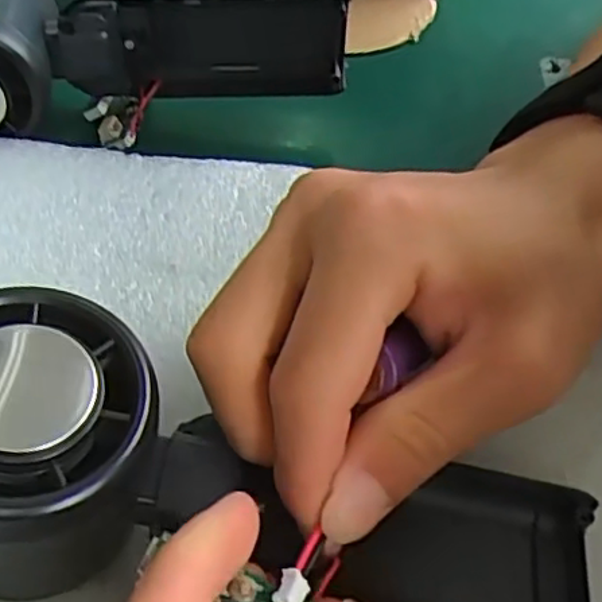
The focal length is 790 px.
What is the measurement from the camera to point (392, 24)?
37.7 centimetres

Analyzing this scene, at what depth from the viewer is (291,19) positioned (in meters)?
0.288

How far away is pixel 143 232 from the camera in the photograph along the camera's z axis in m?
0.264

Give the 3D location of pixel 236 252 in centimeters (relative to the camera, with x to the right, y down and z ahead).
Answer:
(-2.2, -1.6, 26.2)

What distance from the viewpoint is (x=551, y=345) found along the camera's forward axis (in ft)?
0.581

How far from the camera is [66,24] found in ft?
0.919

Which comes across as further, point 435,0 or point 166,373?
point 435,0

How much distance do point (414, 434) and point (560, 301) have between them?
4.5 centimetres

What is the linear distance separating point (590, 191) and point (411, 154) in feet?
0.521

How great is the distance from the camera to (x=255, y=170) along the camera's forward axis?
286 millimetres

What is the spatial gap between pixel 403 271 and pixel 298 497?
0.053 m

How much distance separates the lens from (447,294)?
17.3 centimetres

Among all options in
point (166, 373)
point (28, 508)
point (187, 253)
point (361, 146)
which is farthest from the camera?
point (361, 146)

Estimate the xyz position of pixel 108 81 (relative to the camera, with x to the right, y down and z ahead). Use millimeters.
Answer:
(-73, -84, 297)

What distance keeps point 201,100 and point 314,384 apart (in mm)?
182

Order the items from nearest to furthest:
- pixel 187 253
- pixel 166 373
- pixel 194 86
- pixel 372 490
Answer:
pixel 372 490 → pixel 166 373 → pixel 187 253 → pixel 194 86

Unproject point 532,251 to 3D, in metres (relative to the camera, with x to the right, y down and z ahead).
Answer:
(0.052, -0.011, 0.181)

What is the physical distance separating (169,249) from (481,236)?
11.9 cm

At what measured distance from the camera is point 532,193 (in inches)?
7.86

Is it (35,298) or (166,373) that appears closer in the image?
(35,298)

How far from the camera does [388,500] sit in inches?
6.82

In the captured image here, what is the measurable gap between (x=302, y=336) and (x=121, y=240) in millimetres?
117

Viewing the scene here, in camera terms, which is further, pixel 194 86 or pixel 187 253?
pixel 194 86
